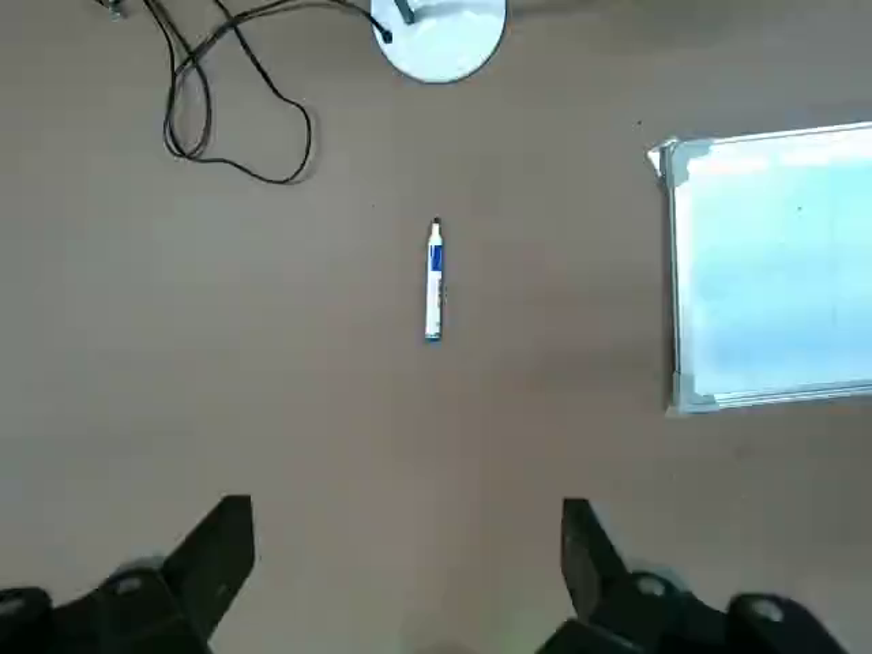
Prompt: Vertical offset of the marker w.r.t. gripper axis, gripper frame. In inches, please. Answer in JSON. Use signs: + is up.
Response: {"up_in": 2.1}

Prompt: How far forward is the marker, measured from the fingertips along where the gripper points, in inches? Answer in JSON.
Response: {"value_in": 17.4}

